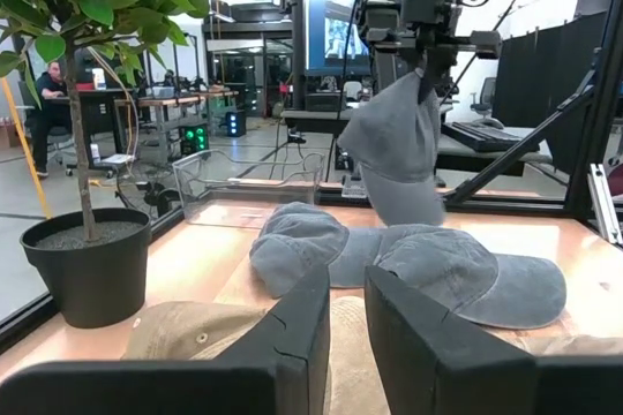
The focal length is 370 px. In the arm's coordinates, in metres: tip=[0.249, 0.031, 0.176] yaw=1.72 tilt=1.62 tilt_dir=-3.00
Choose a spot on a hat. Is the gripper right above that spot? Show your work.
Hat: pixel (390, 134)
Where the gripper would land: below the image
Offset right in the image ≈ 0.099 m
Offset up in the image ≈ 0.401 m
Image right, in the arm's axes = (cos(yaw), sin(yaw)) = (cos(1.72), sin(1.72)) = (-0.149, 0.989)
Image up, in the arm's axes = (-sin(yaw), cos(yaw)) = (-0.989, -0.149)
Move = offset right × image right + offset up × image up = 0.099 × (-0.149, 0.989) + 0.401 × (-0.989, -0.149) = (-0.411, 0.038) m
Target = tip + move = (0.249, 0.031) + (-0.411, 0.038) = (-0.162, 0.069) m
Length of the move = √((-0.411)² + 0.038²) = 0.413 m
Lined up (within 0.02 m)? 0.413 ≥ 0.02, so no
